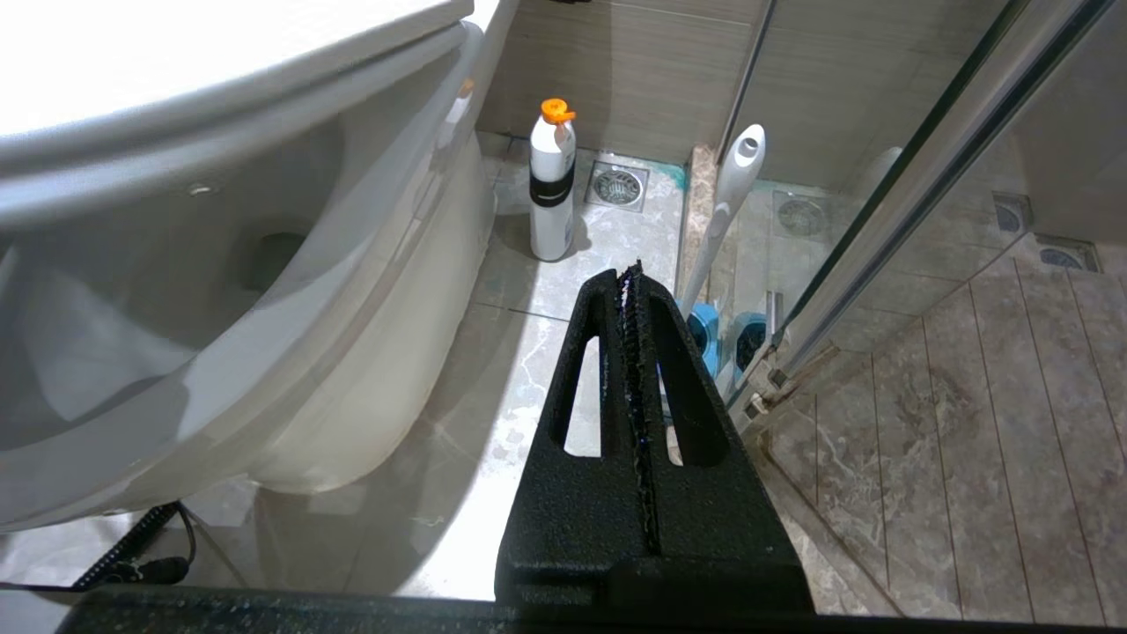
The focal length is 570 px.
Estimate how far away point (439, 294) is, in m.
0.75
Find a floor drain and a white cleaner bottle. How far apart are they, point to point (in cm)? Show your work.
Floor drain: at (620, 186), depth ≈ 99.2 cm
White cleaner bottle: at (552, 180), depth ≈ 75.1 cm
Offset across the image ≈ 12.3 cm
Depth offset = 99.2 - 75.1 = 24.1 cm
Total distance = √(offset across the image² + depth offset²) = √(12.3² + 24.1²) = 27.1 cm
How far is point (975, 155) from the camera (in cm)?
24.4
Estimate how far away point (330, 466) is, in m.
0.65
